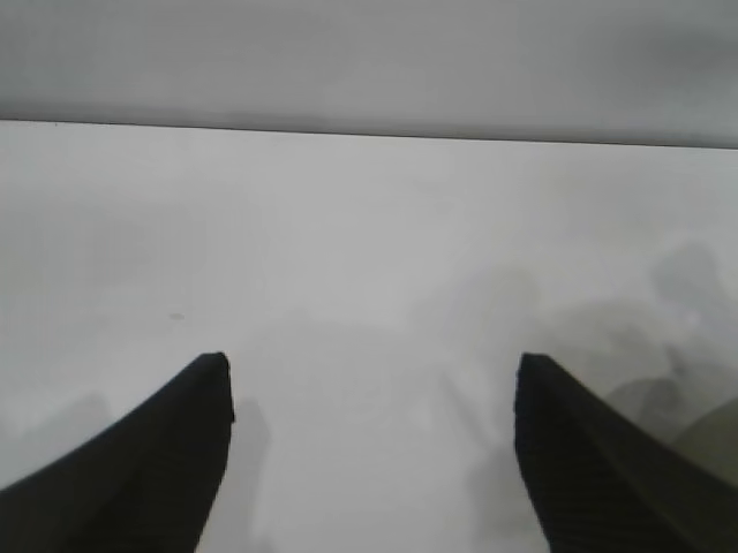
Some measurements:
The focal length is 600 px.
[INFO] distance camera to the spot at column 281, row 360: 266 millimeters
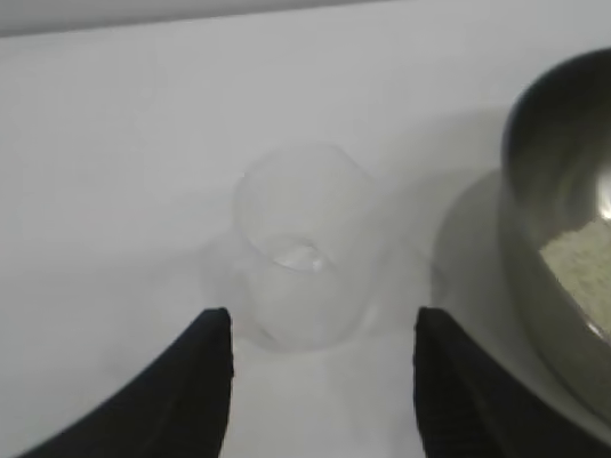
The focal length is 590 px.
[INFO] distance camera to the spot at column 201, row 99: 375 millimeters
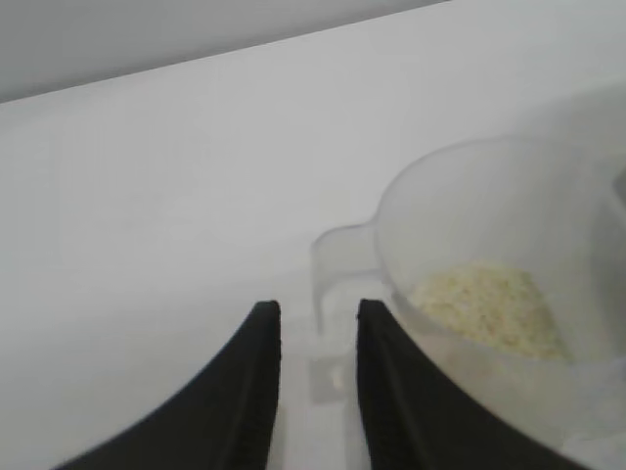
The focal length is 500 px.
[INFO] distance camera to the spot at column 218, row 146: 278 millimeters
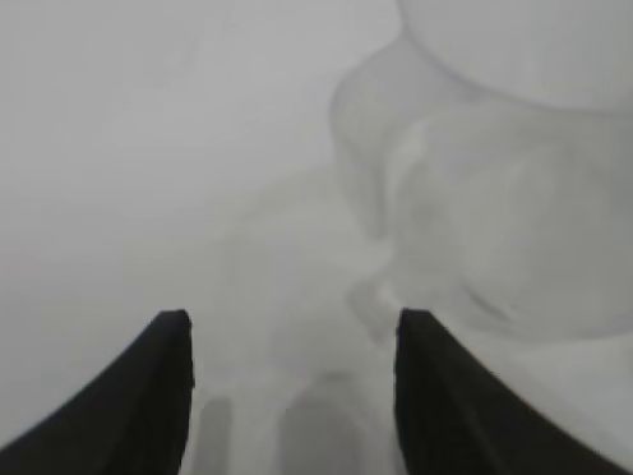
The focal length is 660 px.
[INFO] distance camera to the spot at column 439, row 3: 233 millimeters
